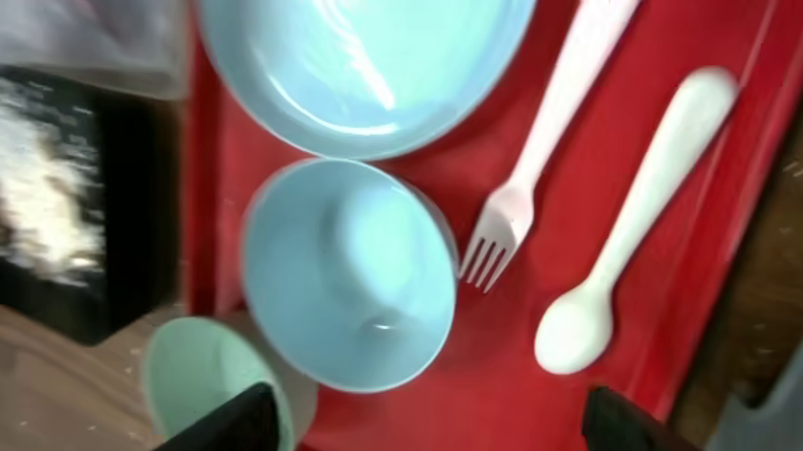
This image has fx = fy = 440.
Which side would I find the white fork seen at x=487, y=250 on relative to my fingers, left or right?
Right
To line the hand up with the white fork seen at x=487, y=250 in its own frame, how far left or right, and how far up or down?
Right 2.9 centimeters, down 2.7 centimeters
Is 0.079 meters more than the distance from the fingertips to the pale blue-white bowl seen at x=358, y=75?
No
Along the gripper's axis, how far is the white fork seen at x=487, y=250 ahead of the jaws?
13.5 centimeters
